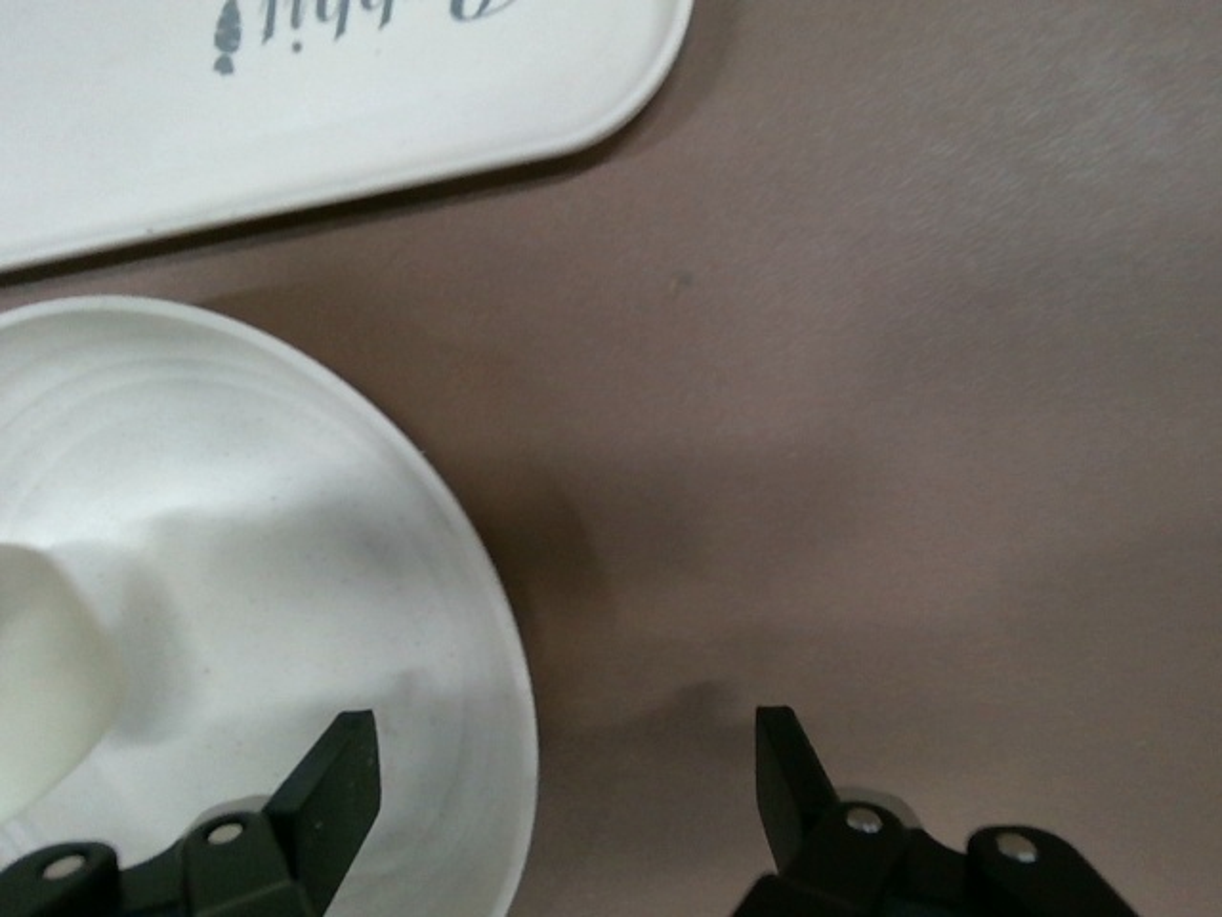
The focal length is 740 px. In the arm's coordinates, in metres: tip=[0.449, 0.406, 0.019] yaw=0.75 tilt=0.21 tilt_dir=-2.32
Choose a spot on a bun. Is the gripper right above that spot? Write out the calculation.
Bun: pixel (39, 679)
Where the gripper would land: (586, 694)
Offset right in the picture ≈ -0.126 m
Offset up in the picture ≈ 0.008 m
Picture right, in the arm's axes = (cos(yaw), sin(yaw)) = (cos(0.75), sin(0.75)) = (0.732, 0.682)
Picture up, in the arm's axes = (-sin(yaw), cos(yaw)) = (-0.682, 0.732)
Move = offset right × picture right + offset up × picture up = -0.126 × (0.732, 0.682) + 0.008 × (-0.682, 0.732) = (-0.098, -0.080) m
Goal = tip + move = (0.449, 0.406) + (-0.098, -0.080) = (0.351, 0.326) m
Distance to move = √((-0.098)² + (-0.080)²) = 0.127 m
Lined up (within 0.02 m)? 0.127 ≥ 0.02, so no
